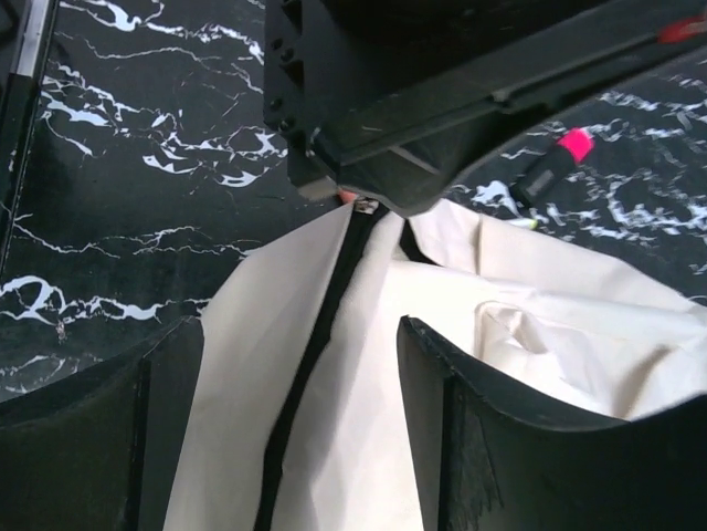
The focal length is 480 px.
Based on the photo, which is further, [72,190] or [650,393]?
[650,393]

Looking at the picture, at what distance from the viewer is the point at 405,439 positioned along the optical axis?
246 millimetres

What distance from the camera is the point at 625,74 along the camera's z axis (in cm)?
10.3

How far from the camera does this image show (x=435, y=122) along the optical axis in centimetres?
10.6

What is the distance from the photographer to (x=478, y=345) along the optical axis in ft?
0.978

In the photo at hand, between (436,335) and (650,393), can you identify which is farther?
(650,393)

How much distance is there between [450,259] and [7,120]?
30.4 centimetres

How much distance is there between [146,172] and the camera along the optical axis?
31.8 centimetres

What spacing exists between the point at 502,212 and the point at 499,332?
0.154m

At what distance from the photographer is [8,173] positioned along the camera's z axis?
0.937ft

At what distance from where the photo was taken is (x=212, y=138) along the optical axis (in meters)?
0.343

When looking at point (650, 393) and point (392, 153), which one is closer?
point (392, 153)

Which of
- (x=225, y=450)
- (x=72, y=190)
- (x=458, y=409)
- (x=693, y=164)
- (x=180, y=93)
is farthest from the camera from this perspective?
(x=693, y=164)

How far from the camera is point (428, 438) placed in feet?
0.357

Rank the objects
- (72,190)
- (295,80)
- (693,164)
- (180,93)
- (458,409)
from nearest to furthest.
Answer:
(458,409) < (295,80) < (72,190) < (180,93) < (693,164)

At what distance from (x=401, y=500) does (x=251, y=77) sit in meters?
0.311

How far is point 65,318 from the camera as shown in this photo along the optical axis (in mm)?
274

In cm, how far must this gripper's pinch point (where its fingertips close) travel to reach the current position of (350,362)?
5.1

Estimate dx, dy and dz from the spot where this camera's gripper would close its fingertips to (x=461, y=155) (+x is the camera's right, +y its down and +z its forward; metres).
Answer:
(0.051, -0.054, 0.004)

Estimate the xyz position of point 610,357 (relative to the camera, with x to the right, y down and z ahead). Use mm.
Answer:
(174, 63, 335)

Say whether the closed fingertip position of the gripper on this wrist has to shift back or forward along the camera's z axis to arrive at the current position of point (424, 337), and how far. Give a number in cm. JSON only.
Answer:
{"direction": "back", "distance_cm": 2.8}

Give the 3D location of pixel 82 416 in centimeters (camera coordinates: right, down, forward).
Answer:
(-4.2, 2.3, 7.1)

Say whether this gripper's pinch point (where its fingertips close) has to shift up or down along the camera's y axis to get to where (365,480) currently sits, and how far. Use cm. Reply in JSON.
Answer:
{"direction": "down", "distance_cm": 8.2}

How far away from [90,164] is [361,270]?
0.225 meters

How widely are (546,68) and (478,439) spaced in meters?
0.066

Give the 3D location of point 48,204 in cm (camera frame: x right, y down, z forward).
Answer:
(-19.3, -3.9, 28.9)

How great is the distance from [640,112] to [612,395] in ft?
1.164
